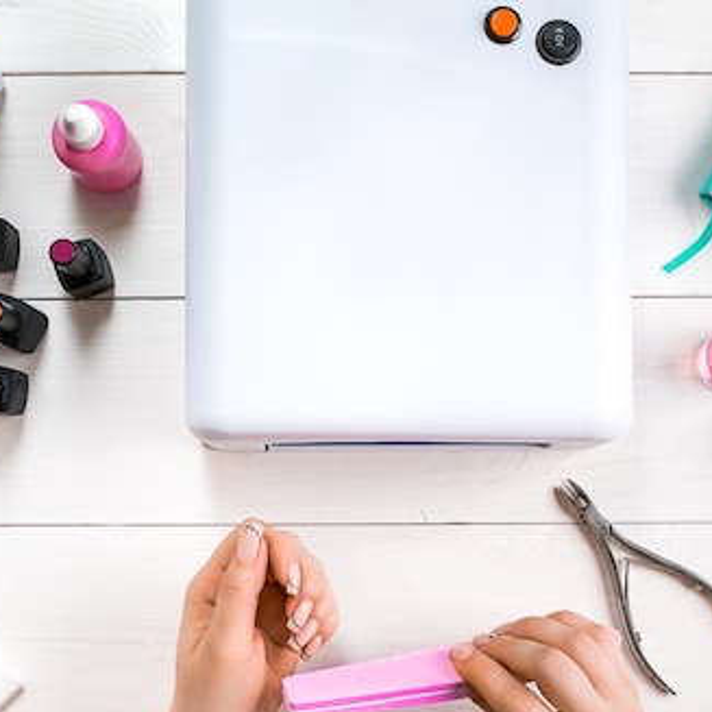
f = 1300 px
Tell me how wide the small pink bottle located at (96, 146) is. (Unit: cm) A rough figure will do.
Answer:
Something like 4 cm.
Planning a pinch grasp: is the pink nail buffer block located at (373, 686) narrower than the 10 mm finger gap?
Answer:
no
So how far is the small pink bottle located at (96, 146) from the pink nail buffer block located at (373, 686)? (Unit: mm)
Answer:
Around 310 mm.
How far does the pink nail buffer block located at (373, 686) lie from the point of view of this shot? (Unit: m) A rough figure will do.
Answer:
Looks like 0.65 m.
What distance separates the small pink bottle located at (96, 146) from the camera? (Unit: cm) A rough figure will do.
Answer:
Looks like 67 cm.
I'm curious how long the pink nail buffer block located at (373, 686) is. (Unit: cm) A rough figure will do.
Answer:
It measures roughly 9 cm.
